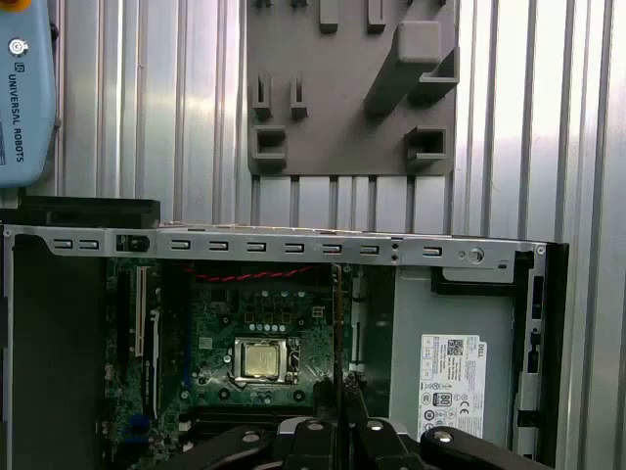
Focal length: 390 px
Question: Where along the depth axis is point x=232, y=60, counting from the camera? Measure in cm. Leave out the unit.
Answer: 38.4

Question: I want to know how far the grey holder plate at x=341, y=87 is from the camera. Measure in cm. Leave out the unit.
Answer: 38.1

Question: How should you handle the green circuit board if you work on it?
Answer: Gently, avoiding static and pressure on its components.

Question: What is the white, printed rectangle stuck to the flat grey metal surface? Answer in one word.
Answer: Label

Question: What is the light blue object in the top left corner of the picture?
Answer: It is part of a device marked Universal Robots, probably its teach pendant.

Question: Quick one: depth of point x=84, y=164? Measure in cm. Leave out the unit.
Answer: 38.4

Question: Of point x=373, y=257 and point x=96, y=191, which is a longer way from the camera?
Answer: point x=96, y=191

